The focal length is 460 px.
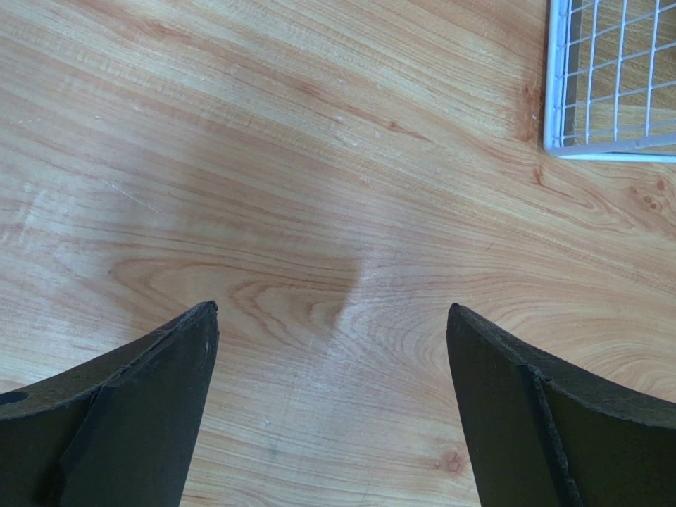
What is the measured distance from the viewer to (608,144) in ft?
0.583

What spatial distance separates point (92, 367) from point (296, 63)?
13.0 centimetres

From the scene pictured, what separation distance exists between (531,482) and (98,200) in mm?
152

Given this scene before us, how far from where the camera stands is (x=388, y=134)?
18.7cm

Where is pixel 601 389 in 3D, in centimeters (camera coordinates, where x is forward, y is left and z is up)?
(8.4, -4.8, -2.5)

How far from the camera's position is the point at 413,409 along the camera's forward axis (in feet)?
0.679

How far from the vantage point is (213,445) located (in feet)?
0.590

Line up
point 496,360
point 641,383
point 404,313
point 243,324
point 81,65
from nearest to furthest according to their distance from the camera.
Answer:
point 496,360 → point 81,65 → point 243,324 → point 404,313 → point 641,383

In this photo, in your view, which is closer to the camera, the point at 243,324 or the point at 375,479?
the point at 243,324

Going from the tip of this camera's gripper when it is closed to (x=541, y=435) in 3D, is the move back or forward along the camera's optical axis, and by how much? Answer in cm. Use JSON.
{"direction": "back", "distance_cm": 6.4}

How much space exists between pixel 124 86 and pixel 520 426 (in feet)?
0.513

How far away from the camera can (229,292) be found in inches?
6.87

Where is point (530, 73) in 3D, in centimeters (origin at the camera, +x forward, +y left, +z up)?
(20.4, -8.6, 8.0)

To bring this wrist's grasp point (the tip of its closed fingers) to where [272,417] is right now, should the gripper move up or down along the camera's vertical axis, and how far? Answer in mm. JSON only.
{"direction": "down", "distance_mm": 47}

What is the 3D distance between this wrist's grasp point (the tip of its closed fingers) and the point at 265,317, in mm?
41

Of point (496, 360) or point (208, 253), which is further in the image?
point (208, 253)

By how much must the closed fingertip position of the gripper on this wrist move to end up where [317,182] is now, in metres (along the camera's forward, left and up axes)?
(0.031, 0.006, 0.048)

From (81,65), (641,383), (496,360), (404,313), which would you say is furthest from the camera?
(641,383)

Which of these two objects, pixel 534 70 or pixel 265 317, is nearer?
pixel 265 317

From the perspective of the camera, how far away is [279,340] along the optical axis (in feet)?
0.601

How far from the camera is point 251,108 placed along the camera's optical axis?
169mm

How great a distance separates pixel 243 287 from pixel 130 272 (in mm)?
41

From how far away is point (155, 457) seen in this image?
0.092m

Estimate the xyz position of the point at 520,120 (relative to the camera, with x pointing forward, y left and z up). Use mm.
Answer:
(206, -82, 60)

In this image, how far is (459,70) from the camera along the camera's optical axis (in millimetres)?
193

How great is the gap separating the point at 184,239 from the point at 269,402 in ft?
0.242

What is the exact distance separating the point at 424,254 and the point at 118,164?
12.5 cm
